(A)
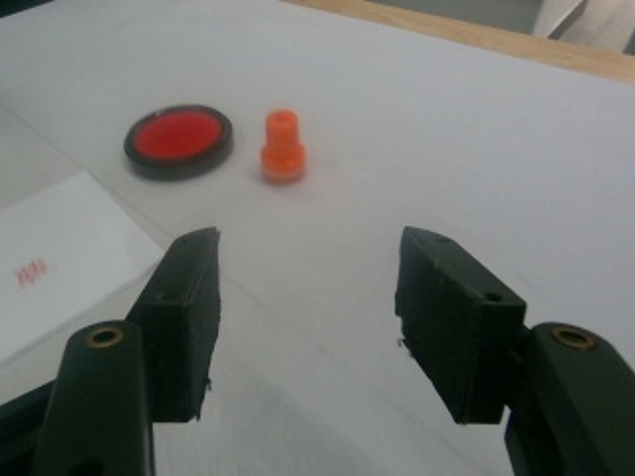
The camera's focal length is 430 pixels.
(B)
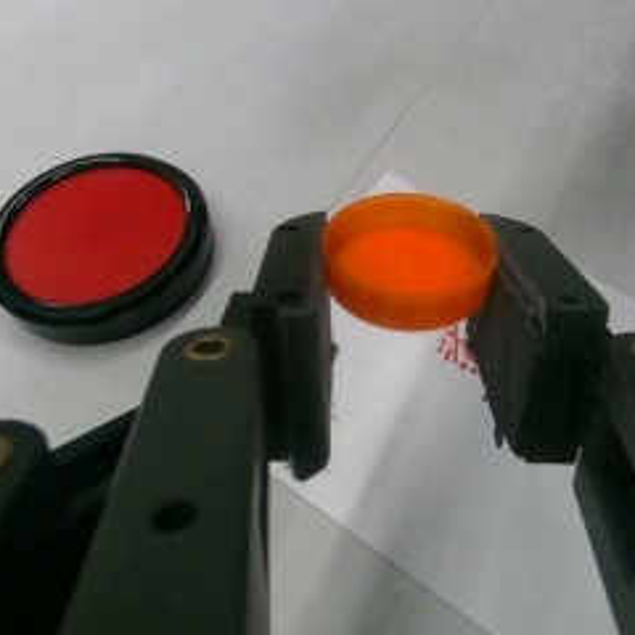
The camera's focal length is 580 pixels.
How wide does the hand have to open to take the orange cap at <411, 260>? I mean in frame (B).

To grasp the orange cap at <411, 260>, the gripper must open about 1.0 in.

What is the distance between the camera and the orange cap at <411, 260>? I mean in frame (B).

The orange cap at <411, 260> has a depth from the camera of 3.3 in.

